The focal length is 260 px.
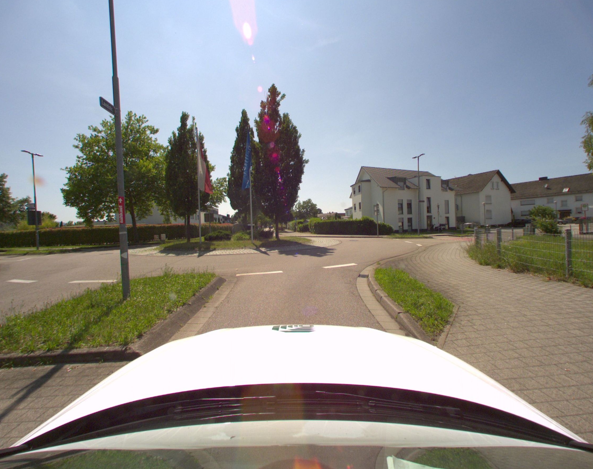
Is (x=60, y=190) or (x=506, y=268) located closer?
(x=506, y=268)

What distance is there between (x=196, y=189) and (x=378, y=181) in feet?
91.3

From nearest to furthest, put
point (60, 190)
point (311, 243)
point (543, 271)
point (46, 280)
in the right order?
point (543, 271) < point (46, 280) < point (311, 243) < point (60, 190)

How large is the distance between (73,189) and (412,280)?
3150cm

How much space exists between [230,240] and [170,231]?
26.7 meters

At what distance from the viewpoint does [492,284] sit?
18.9 feet

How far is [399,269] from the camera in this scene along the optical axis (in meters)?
7.61

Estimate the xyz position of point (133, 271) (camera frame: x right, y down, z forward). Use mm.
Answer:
(-6091, 1362, 9446)

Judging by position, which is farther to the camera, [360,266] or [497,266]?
[360,266]

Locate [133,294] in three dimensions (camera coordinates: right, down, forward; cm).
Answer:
(-318, 114, 493)

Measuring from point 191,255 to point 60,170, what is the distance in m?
21.7

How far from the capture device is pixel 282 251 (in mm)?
14282

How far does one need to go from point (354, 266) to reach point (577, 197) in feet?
268

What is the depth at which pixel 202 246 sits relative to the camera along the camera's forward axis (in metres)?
16.3

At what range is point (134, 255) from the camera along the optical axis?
14.5 metres

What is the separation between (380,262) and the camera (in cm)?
962

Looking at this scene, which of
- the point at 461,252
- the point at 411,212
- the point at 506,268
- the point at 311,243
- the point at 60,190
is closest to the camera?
the point at 506,268

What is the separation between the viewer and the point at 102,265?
11482 mm

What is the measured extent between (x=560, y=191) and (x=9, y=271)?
9355cm

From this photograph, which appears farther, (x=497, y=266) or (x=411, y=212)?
(x=411, y=212)

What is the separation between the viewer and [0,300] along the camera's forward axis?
243 inches

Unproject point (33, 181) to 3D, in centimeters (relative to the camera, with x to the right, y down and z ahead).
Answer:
(-2179, -434, 2048)

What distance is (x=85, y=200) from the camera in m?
28.3
